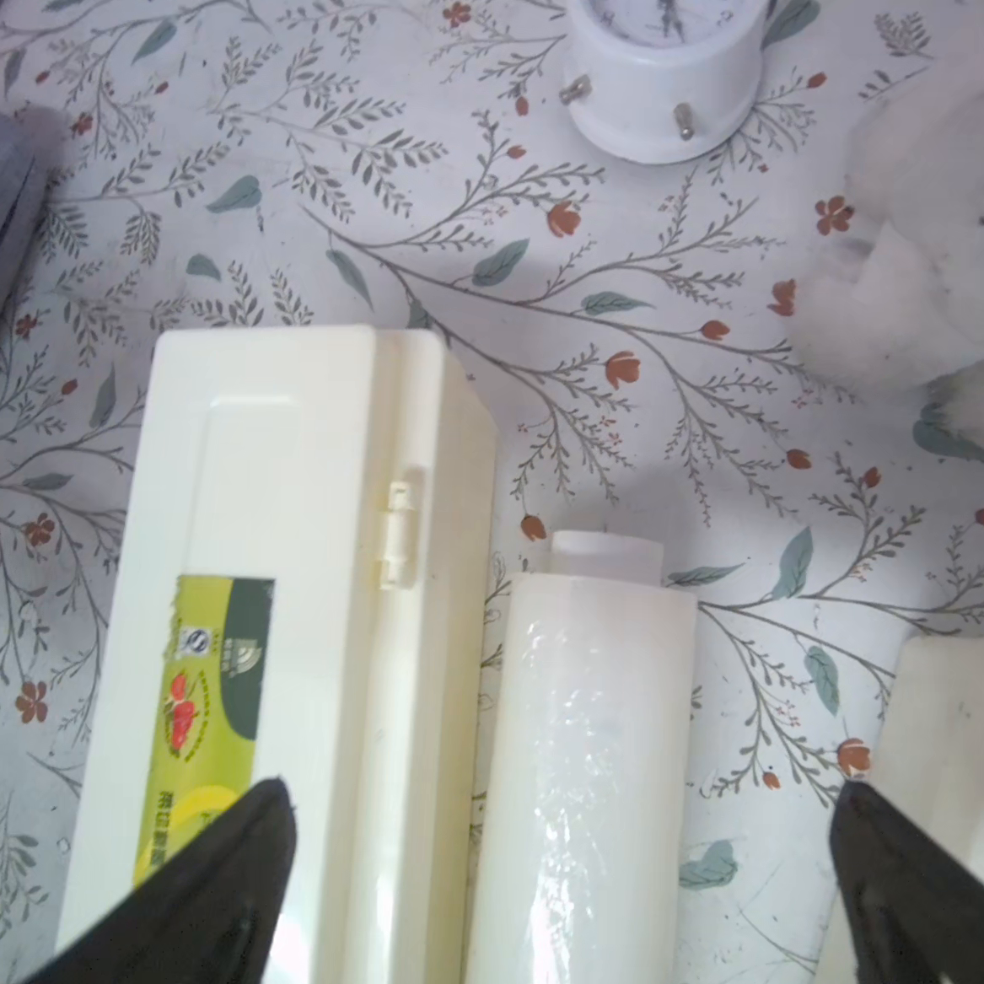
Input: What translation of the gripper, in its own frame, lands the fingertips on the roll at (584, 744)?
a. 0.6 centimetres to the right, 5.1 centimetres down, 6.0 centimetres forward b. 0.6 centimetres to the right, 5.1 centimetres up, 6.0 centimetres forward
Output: a
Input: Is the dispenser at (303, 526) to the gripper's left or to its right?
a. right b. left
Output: b
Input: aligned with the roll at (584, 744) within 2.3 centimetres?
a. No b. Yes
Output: a
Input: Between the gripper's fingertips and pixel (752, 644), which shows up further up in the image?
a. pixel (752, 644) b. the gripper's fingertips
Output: a
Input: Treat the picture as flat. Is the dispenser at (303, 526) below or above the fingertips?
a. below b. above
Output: b
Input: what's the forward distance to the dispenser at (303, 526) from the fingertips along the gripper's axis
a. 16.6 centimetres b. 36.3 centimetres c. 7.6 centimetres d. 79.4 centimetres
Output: c
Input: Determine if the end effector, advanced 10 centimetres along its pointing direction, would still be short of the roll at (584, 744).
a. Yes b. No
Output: b
